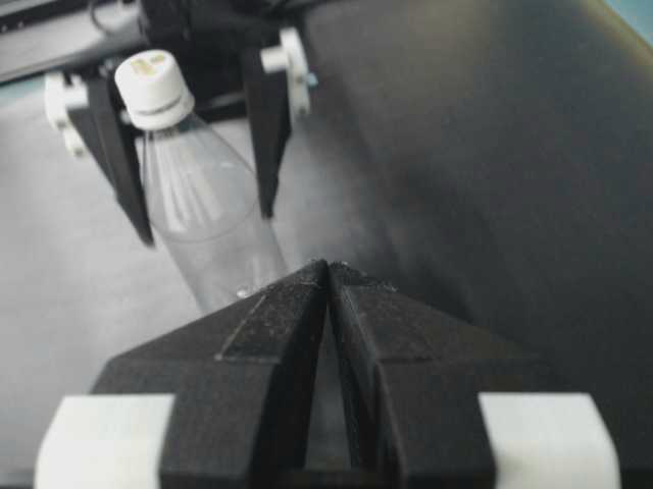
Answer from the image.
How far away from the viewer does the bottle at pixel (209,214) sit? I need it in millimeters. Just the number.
370

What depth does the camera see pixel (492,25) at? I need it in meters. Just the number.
0.622

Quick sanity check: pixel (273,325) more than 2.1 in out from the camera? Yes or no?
Yes

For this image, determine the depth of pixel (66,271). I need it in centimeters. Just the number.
51.8

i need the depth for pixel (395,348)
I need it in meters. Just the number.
0.092

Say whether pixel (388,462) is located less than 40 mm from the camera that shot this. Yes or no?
No

